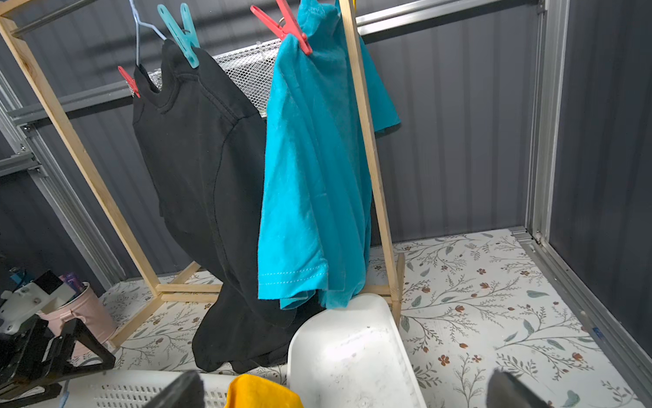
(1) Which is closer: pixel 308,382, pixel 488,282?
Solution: pixel 308,382
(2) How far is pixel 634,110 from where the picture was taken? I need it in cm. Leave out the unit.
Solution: 36.4
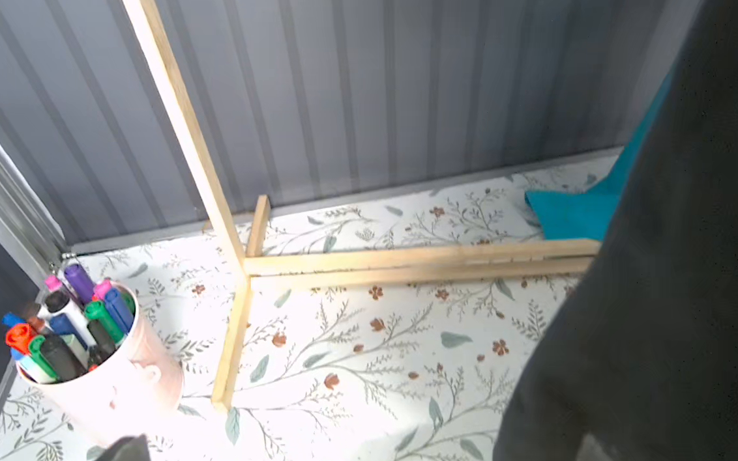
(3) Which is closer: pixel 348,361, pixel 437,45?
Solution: pixel 348,361
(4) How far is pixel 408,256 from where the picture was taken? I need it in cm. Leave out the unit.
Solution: 47.8
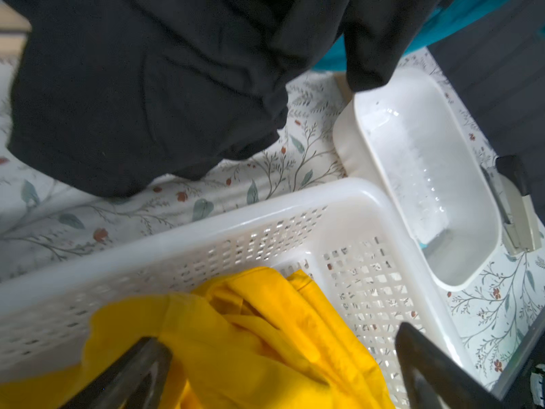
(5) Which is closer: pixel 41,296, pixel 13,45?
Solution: pixel 41,296
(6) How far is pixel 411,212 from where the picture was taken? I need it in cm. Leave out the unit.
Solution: 32.1
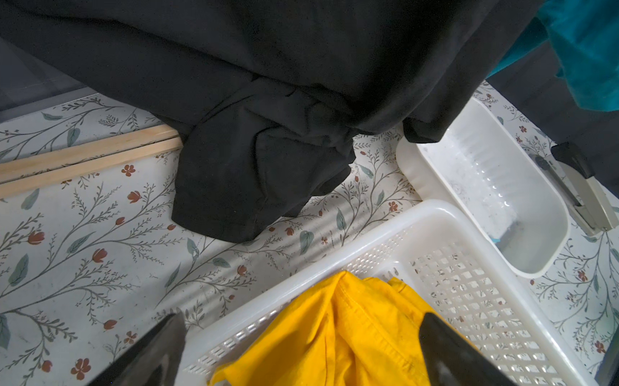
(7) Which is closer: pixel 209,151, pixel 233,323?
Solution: pixel 233,323
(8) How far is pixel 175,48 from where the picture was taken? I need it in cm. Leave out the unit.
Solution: 20.0
